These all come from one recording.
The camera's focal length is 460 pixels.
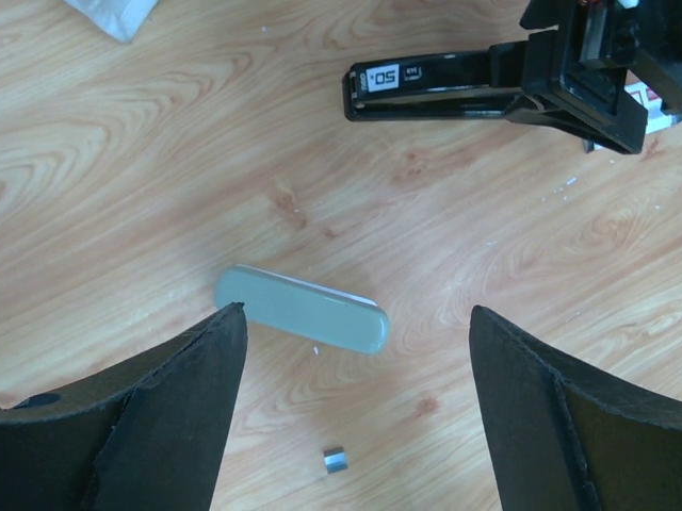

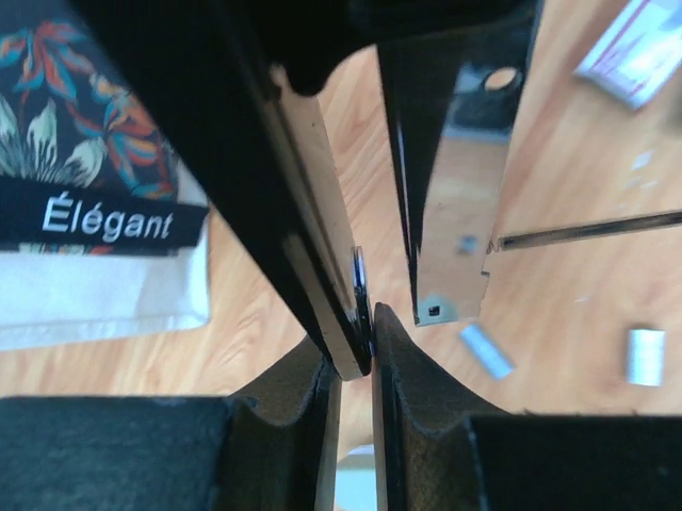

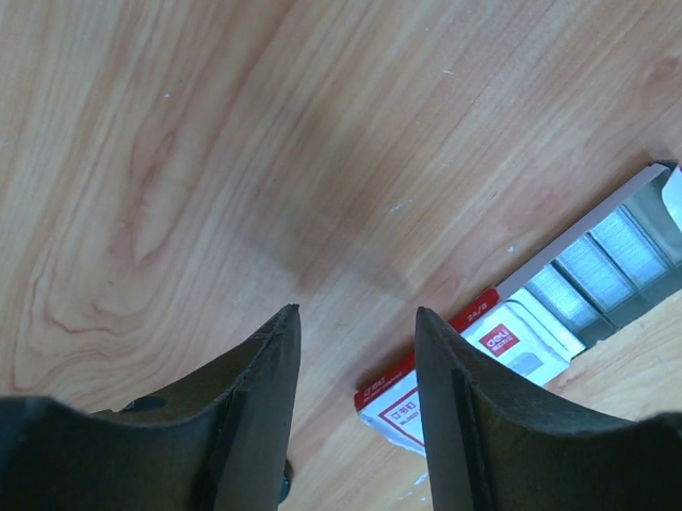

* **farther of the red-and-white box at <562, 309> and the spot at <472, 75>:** The red-and-white box at <562, 309>
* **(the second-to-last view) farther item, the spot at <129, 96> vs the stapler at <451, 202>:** The spot at <129, 96>
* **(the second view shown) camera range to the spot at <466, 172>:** 8 centimetres
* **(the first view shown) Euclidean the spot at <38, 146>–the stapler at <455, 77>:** 25 centimetres
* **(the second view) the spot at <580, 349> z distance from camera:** 25 centimetres
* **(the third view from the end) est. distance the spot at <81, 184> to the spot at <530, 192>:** 30 centimetres
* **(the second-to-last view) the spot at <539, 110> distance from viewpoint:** 26 centimetres
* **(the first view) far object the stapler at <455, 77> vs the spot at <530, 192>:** The spot at <530, 192>
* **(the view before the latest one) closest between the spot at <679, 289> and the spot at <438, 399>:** The spot at <438, 399>
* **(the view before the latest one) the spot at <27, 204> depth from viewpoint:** 25 centimetres
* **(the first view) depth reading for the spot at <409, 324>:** 32 centimetres
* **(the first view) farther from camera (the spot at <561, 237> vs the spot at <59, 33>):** The spot at <561, 237>
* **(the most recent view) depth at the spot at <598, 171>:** 14 centimetres
